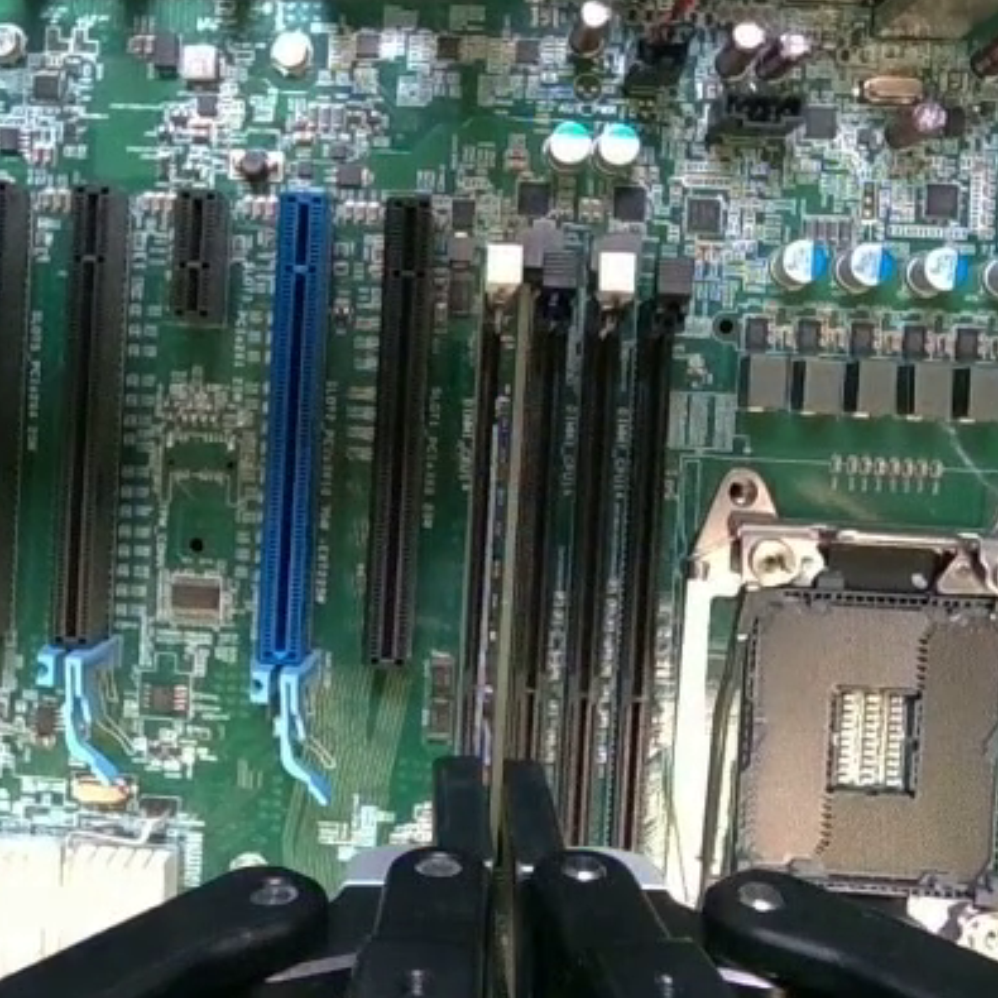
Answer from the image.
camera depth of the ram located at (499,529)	19.7 centimetres
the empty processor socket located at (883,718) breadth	4.9 centimetres
